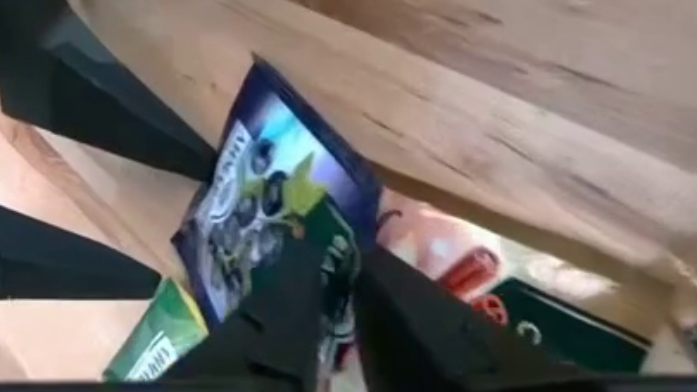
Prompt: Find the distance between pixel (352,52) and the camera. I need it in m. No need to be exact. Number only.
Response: 0.13

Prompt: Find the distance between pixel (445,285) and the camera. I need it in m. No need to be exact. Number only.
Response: 0.12

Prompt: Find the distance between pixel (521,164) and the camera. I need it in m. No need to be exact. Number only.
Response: 0.11

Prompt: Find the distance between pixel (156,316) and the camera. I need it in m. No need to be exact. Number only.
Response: 0.17

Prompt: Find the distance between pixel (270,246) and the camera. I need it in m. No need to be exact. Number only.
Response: 0.13

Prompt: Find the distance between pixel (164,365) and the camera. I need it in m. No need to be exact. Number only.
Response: 0.17

